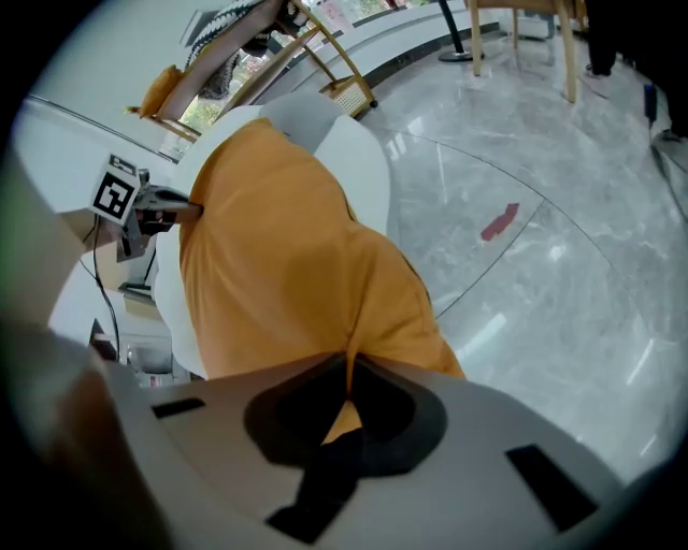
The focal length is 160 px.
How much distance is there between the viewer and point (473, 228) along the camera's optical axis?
0.28 m

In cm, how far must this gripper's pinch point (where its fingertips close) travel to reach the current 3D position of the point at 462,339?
26.3

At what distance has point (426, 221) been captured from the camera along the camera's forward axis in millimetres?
338

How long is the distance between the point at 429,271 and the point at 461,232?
0.353ft

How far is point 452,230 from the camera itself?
0.30 m

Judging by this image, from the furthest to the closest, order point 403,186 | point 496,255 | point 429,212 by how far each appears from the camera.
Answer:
point 403,186
point 429,212
point 496,255

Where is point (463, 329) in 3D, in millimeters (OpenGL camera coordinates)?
(208, -98, -253)

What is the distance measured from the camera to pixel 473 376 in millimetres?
220

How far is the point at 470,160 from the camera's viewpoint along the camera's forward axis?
0.30m

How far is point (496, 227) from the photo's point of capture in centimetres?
25.1

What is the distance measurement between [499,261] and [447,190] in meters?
0.20

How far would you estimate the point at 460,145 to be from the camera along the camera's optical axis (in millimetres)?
317

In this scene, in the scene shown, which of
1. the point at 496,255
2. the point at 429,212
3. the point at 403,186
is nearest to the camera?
the point at 496,255

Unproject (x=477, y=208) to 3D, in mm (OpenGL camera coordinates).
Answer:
(271, 143, -277)

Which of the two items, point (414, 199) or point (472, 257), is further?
point (414, 199)

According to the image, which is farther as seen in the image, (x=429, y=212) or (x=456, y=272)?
(x=429, y=212)

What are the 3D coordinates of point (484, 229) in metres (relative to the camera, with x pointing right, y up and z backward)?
(0.270, 0.094, -0.264)

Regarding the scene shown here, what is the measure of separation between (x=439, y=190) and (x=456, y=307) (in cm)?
27.3

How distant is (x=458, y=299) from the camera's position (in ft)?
0.89

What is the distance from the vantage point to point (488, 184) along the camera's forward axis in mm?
268

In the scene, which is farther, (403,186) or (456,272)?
(403,186)

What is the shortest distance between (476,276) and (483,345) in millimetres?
127

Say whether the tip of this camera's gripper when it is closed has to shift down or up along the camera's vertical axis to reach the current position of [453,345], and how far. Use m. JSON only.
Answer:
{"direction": "down", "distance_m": 0.076}

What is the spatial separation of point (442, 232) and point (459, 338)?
21.8 cm

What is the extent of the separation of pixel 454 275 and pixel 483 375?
19.6cm

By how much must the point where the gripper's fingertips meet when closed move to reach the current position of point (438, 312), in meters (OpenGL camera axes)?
(0.176, -0.017, -0.180)
